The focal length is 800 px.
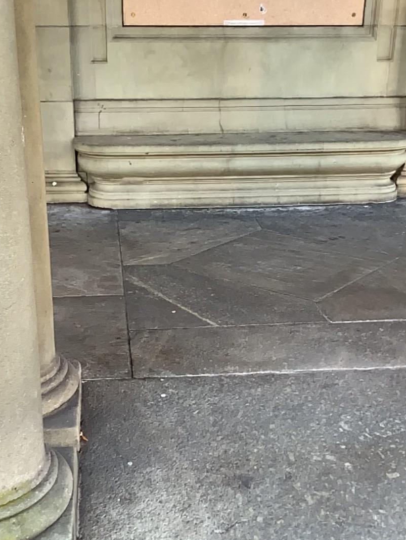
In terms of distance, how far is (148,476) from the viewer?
8.62 ft

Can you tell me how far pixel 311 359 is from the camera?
11.5ft

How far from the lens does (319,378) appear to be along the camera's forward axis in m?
3.33

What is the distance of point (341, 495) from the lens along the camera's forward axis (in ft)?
8.37

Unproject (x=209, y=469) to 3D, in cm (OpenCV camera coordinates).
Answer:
(2, 68, 268)

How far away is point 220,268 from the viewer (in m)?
4.64

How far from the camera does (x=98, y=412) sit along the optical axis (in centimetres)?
303

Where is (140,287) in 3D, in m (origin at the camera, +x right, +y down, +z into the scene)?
(-0.34, 0.10, 4.33)

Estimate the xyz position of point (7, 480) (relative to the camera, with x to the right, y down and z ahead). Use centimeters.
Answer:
(-52, 57, 211)

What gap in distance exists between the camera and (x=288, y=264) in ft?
15.4

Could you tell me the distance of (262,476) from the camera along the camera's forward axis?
2647mm

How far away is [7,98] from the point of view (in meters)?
1.88
